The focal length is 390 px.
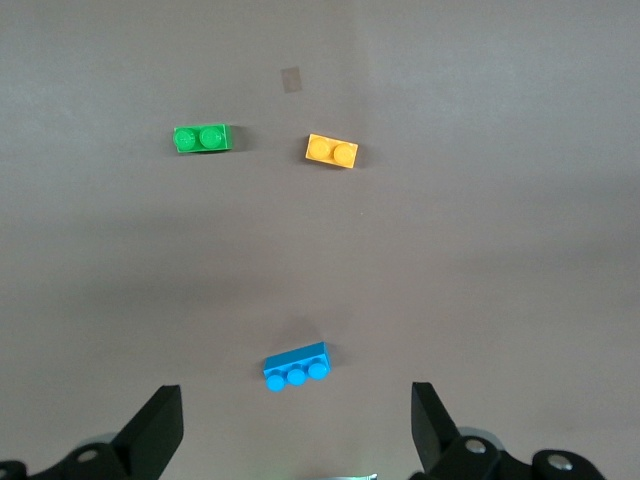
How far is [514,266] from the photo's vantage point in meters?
0.577

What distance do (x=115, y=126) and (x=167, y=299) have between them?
248 mm

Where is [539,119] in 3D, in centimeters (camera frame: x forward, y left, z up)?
(52.6, -29.6, 17.1)

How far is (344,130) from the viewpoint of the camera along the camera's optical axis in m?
0.520

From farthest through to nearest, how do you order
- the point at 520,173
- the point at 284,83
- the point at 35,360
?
the point at 35,360
the point at 520,173
the point at 284,83

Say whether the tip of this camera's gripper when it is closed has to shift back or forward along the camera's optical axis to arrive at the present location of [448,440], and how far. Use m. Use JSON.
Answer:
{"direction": "back", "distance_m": 0.051}

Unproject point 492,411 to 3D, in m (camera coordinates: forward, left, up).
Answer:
(0.639, -0.282, -0.278)

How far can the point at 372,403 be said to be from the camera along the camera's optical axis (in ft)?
2.055

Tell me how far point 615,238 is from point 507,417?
33.2 centimetres

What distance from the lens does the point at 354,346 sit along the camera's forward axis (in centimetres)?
59.9

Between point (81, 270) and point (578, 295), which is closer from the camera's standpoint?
point (81, 270)

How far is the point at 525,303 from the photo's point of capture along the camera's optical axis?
1.945 feet

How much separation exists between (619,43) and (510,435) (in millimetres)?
611

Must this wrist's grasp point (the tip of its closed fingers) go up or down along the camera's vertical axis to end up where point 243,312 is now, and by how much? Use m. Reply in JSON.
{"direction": "down", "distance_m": 0.039}

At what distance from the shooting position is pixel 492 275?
1.899 ft

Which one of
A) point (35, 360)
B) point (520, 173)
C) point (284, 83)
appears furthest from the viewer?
point (35, 360)

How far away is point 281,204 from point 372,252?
0.484 feet

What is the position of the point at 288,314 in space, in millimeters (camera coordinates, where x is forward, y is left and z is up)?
(582, 52, -105)

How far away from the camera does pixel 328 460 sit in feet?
2.139

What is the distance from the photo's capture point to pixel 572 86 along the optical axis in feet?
1.694

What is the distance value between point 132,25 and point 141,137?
135 mm

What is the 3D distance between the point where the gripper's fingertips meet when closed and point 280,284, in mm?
409

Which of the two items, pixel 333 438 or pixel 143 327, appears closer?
pixel 143 327

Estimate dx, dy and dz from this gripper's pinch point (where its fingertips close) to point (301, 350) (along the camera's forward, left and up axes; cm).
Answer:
(42.8, 2.3, -10.0)

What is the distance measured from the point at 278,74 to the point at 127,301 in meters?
0.386

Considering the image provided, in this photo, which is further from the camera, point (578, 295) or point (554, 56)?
point (578, 295)

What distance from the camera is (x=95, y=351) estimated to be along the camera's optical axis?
1.913 feet
